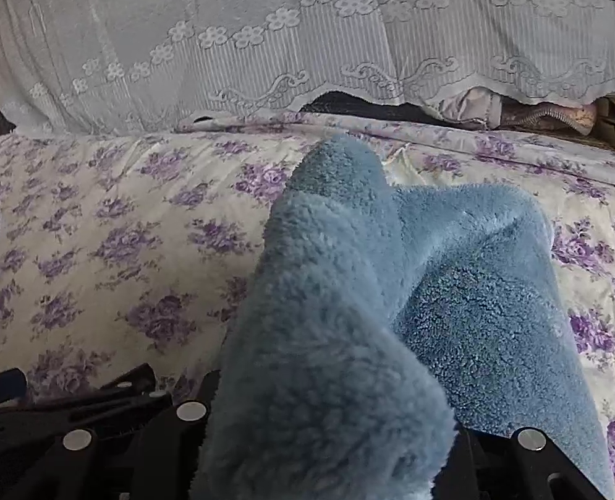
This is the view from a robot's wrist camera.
camera to the spot at pixel (33,44) distance pls
(Unit: mm) Reply in plain English. The camera sees the spot at pixel (33,44) at a depth of 574 millimeters.
camera to the spot at pixel (118,88) distance pls
(Unit: mm) Reply in plain English. The camera sees the spot at pixel (118,88) at a depth of 616 millimeters.
camera to the spot at pixel (102,29) distance pls
(Unit: mm) Reply in plain English. The camera sees the spot at pixel (102,29) at a depth of 542 millimeters.
camera to the spot at pixel (228,205) distance pls
(Unit: mm) Reply in plain English. The camera sees the spot at pixel (228,205) at a depth of 371 millimeters.
